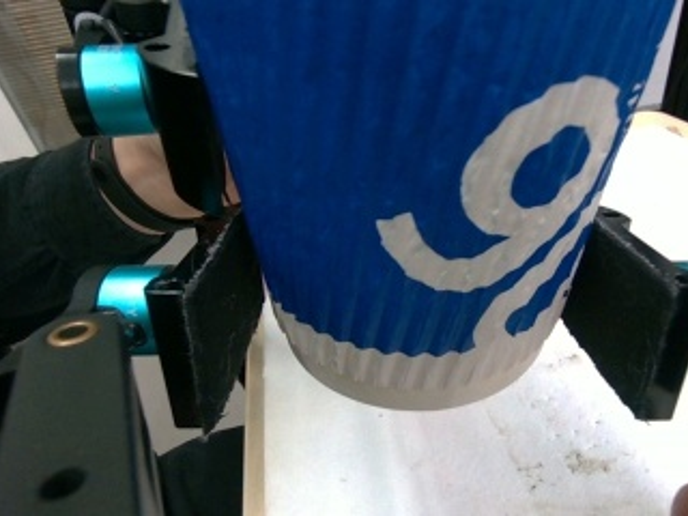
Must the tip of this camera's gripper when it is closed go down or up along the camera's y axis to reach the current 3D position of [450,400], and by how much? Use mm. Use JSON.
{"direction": "down", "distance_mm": 21}

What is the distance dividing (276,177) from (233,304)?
3.4 cm

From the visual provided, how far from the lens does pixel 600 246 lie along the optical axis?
0.304ft

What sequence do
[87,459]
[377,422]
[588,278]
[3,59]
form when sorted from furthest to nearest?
[3,59] → [377,422] → [588,278] → [87,459]

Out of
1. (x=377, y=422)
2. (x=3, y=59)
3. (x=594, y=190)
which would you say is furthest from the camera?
(x=3, y=59)

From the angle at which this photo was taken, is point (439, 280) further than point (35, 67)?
No

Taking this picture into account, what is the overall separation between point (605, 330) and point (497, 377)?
24 mm

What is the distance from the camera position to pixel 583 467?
243 millimetres

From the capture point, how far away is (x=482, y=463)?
0.256 meters

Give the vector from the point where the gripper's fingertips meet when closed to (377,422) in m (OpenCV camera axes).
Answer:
(0.006, 0.095, 0.180)

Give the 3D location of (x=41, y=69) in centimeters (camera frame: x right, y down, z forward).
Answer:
(-143.6, -89.8, 228.8)

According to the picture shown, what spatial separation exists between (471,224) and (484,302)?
0.67 inches

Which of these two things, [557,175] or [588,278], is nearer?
[557,175]

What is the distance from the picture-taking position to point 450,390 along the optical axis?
0.092 meters

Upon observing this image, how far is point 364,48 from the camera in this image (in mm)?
54

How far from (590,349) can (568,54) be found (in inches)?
2.65

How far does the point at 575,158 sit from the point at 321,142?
0.117 ft

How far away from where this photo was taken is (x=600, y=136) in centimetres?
6.4

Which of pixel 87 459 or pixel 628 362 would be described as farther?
pixel 628 362

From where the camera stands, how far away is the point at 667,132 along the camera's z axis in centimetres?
55.7

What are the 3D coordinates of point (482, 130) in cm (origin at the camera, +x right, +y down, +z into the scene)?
(1.8, -1.6, 5.8)

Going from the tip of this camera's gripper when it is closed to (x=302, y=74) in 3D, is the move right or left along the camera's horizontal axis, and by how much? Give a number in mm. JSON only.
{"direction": "left", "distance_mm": 20}

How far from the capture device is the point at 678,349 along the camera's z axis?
0.252ft

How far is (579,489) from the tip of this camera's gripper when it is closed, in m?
0.198

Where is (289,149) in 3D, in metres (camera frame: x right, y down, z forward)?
(-0.008, -0.015, 0.066)

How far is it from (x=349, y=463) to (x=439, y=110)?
0.839 feet

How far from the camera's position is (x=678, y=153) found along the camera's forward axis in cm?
50.7
